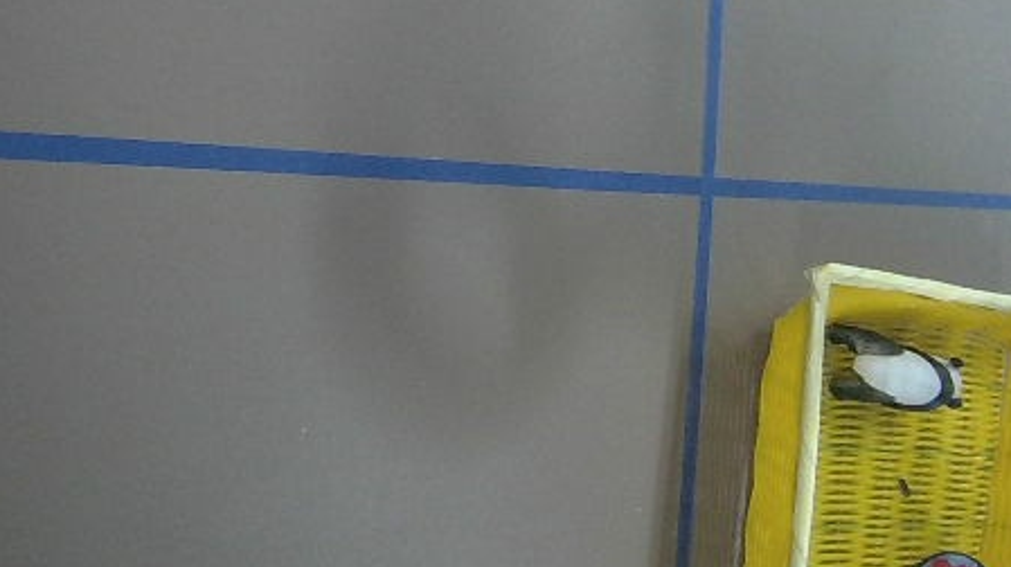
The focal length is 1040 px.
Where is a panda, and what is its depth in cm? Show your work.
Position in the image: (897, 376)
Opposite edges: (888, 404), (898, 344)
Apparent size = √((898 - 888)² + (404 - 344)²) = 61 px
Real size ≈ 3.4 cm
Distance from the camera = focal length · real size / apparent size = 1040 · 3.4 / 61 = 58.0 cm
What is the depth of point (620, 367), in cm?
52.9
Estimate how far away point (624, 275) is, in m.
0.530
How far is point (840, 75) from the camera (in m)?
0.611
